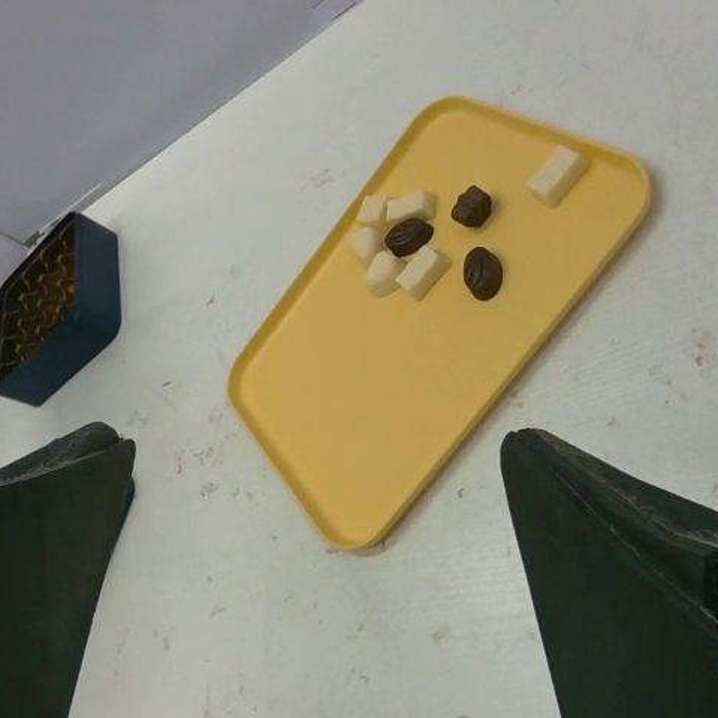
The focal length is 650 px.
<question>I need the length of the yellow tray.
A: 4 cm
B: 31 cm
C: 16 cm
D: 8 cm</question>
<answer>B</answer>
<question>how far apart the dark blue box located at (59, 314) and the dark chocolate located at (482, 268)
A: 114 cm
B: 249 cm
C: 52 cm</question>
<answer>C</answer>
